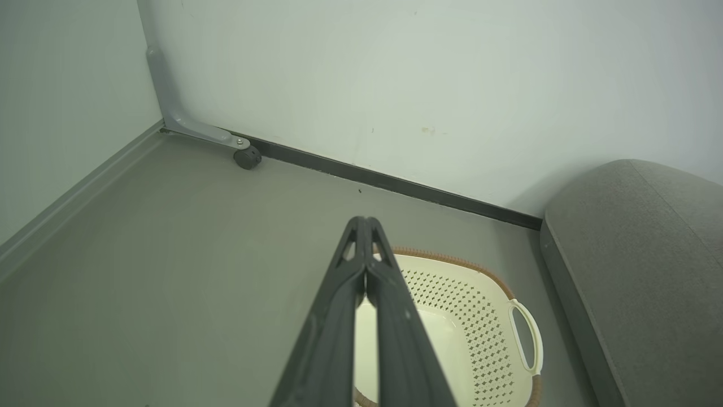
- Estimate the distance between the camera and the spot at pixel column 215, row 193. Answer in a sentence.
- The spot at pixel column 215, row 193 sits 0.616 meters from the camera.
- How far back is the spot at pixel column 414, row 187 relative to the spot at pixel column 62, row 267, as seen by the camera? Answer in a sentence.
- Subtracting the depth of the spot at pixel column 62, row 267 from that of the spot at pixel column 414, row 187 gives 0.313 meters.
- Tell me the distance from the camera to the spot at pixel column 146, row 156. Answer in a sentence.
- The spot at pixel column 146, row 156 lies at roughly 0.636 meters from the camera.
- How much distance separates the camera from the spot at pixel column 203, row 59? Answer in a sentence.
- The distance between the camera and the spot at pixel column 203, row 59 comes out to 0.573 meters.
- Give me the direct distance from the spot at pixel column 146, row 156 to the spot at pixel column 177, row 294. Answer in a sentence.
- Measured in 3D, the distance from the spot at pixel column 146, row 156 to the spot at pixel column 177, row 294 is 0.385 meters.
